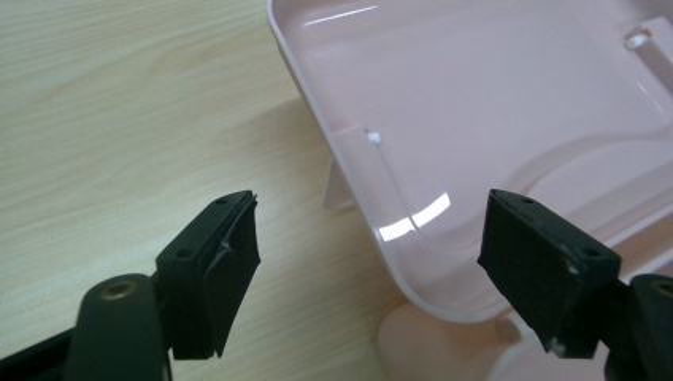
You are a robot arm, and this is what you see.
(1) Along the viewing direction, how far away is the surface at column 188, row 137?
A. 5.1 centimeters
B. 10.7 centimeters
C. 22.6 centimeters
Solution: C.
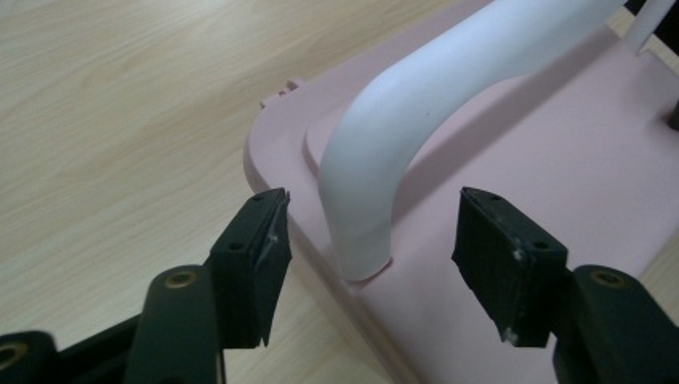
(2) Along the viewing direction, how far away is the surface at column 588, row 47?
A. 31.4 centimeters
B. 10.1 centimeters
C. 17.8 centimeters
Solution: C.
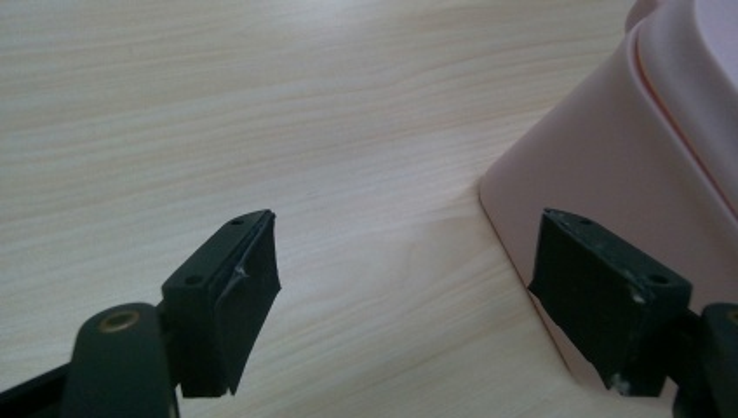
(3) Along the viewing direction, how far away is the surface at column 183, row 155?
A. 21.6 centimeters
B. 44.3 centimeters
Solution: A.
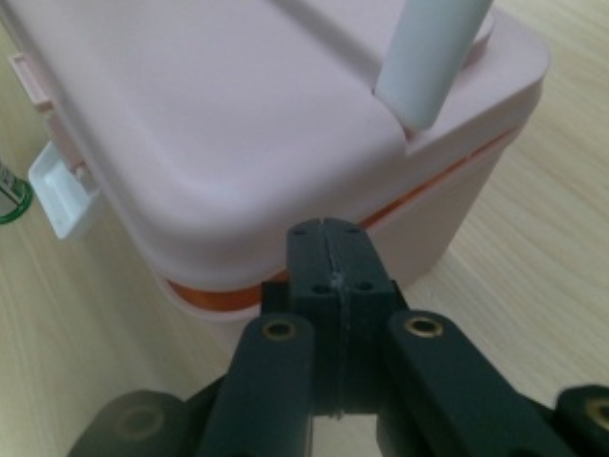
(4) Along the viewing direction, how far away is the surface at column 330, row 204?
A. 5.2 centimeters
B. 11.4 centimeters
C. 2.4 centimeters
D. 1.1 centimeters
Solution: B.
